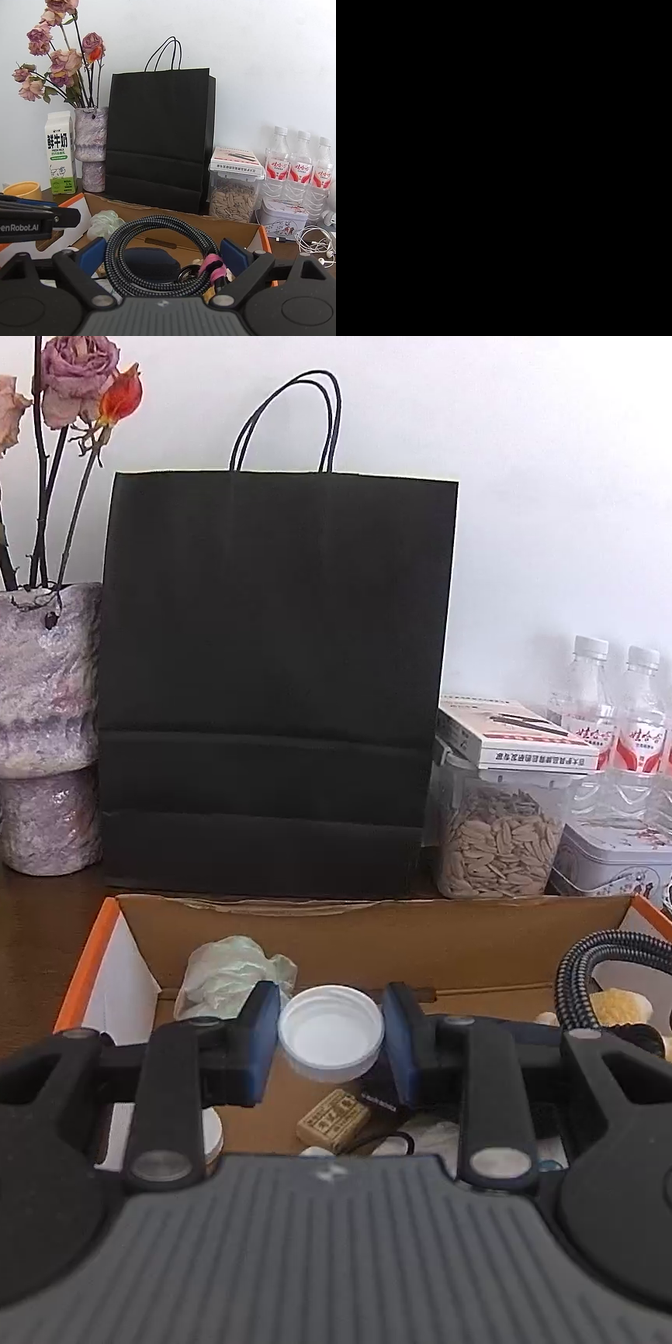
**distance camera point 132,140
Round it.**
48 centimeters.

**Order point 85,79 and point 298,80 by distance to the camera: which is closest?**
Point 298,80.

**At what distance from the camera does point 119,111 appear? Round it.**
48 centimeters.

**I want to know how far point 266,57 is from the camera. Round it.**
43 centimeters.

